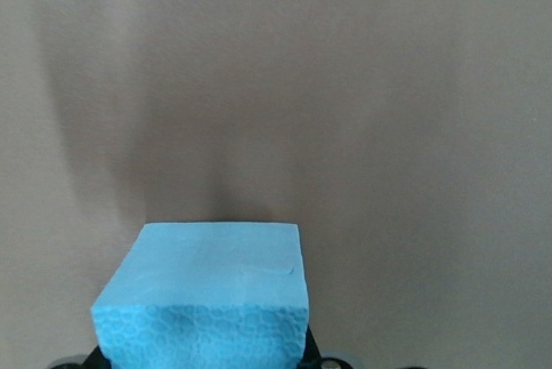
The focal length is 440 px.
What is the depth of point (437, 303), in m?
0.19
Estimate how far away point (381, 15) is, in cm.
14.9
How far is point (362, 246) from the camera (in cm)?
17.9
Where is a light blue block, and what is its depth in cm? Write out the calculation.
Location: (200, 318)
Edge pixels: (96, 330), (305, 330)
Apparent span = 305 − 96 = 209 px
Real span ≈ 5.6 cm
Depth = focal length × real span ÷ apparent span = 440 × 5.6 ÷ 209 = 11.8 cm
